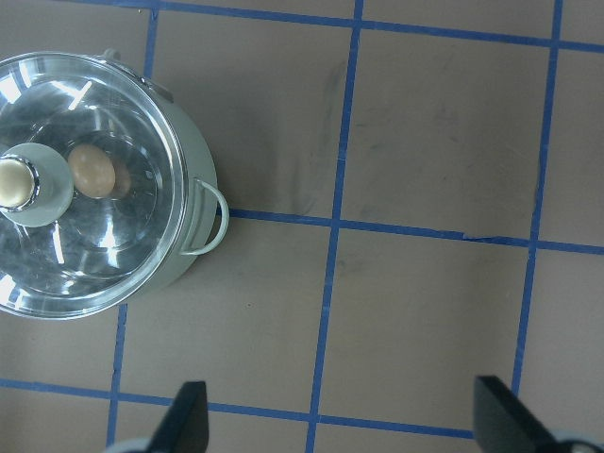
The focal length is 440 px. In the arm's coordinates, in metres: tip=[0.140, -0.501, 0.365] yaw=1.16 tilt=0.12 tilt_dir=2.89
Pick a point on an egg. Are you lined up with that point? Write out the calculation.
Egg: pixel (91, 165)
Spot straight below the gripper: (321, 282)
Offset right in the picture ≈ -0.235 m
Offset up in the picture ≈ 0.132 m
Picture right, in the arm's axes = (cos(yaw), sin(yaw)) = (cos(1.16), sin(1.16)) = (0.399, 0.917)
Picture up, in the arm's axes = (-sin(yaw), cos(yaw)) = (-0.917, 0.399)
Move = offset right × picture right + offset up × picture up = -0.235 × (0.399, 0.917) + 0.132 × (-0.917, 0.399) = (-0.215, -0.163) m
Goal = tip + move = (0.140, -0.501) + (-0.215, -0.163) = (-0.075, -0.664) m
Distance to move = √((-0.215)² + (-0.163)²) = 0.270 m
Lined up (within 0.02 m)? 0.270 ≥ 0.02, so no
